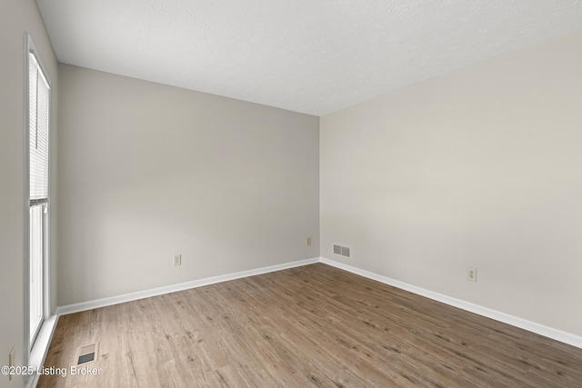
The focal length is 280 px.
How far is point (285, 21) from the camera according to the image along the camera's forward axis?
2055 millimetres

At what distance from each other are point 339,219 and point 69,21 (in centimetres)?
367

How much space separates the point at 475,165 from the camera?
276cm

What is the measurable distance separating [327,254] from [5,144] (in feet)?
13.0

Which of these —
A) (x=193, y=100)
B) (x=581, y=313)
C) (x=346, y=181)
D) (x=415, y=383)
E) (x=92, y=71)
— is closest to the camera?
(x=415, y=383)

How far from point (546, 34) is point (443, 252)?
2.10 m

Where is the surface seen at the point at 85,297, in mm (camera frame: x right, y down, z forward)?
(-2081, 1047, 2814)

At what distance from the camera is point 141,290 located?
10.2ft

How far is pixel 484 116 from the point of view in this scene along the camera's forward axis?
8.80ft

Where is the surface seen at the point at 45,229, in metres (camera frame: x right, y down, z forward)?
(-2.01, 0.29, 2.28)

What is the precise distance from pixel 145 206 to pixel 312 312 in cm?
214

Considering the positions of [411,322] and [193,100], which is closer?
[411,322]

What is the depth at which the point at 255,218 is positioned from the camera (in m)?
3.96

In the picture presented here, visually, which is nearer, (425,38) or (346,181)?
(425,38)

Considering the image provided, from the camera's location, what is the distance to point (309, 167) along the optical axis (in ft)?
14.9

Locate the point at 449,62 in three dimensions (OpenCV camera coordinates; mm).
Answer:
(1533, -1274, 2691)

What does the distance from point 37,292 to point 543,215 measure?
14.0ft

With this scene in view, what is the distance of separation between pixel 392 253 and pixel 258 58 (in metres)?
2.73

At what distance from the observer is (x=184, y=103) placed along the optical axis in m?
3.38

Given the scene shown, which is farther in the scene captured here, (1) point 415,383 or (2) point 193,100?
(2) point 193,100

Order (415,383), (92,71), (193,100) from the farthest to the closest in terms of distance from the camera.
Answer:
(193,100)
(92,71)
(415,383)

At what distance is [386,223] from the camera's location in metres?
3.61

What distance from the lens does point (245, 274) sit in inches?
151
